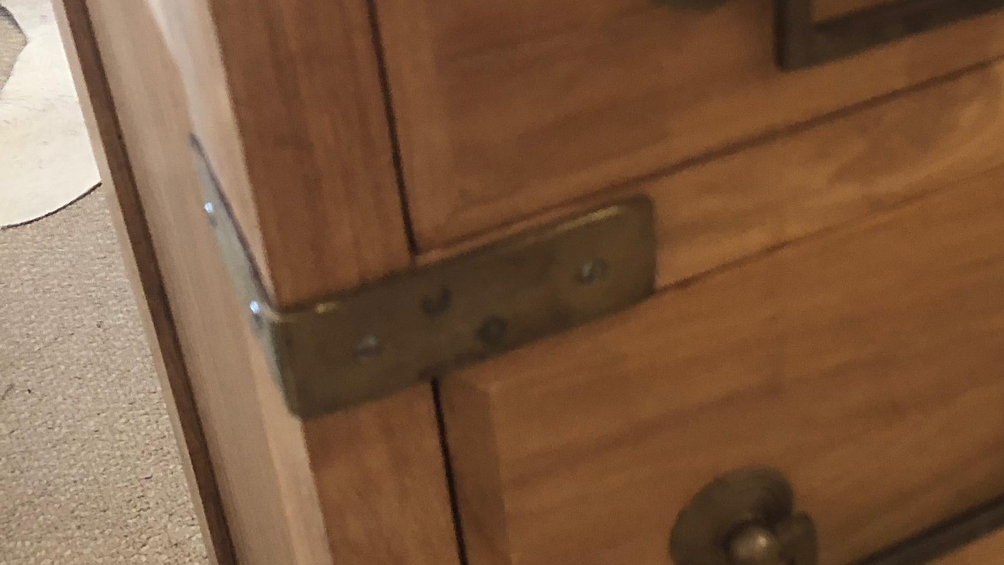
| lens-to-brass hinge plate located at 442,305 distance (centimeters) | 56 |
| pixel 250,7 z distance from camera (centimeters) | 50 |
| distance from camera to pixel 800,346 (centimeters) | 63 |
